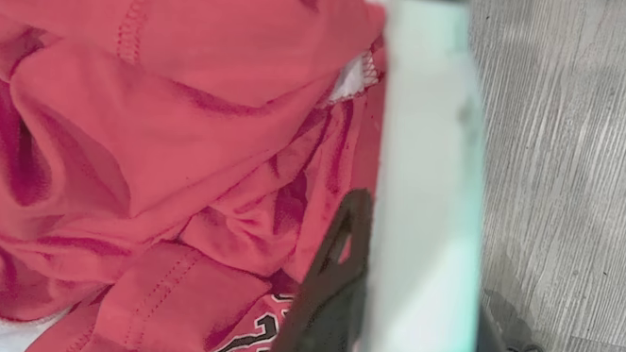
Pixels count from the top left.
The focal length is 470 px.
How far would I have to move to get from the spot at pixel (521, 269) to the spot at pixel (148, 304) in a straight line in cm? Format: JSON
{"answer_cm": 35.6}
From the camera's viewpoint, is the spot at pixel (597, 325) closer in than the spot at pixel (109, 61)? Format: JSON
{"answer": false}
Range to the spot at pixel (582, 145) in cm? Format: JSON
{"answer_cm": 38.7}
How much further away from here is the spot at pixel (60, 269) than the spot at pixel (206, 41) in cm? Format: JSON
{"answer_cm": 5.9}
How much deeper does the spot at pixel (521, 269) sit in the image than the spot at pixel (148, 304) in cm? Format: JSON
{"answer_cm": 24.9}
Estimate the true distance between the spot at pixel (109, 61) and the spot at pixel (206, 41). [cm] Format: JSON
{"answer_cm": 3.5}
